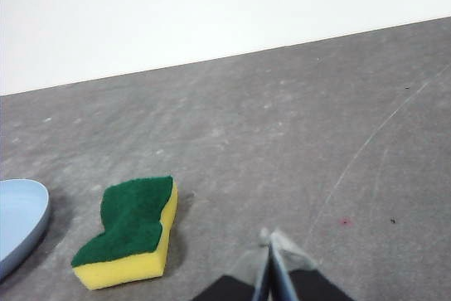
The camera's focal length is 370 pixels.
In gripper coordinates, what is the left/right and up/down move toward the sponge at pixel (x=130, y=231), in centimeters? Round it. 11 left, 8 down
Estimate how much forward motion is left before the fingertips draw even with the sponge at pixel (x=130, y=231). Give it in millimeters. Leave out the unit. 146
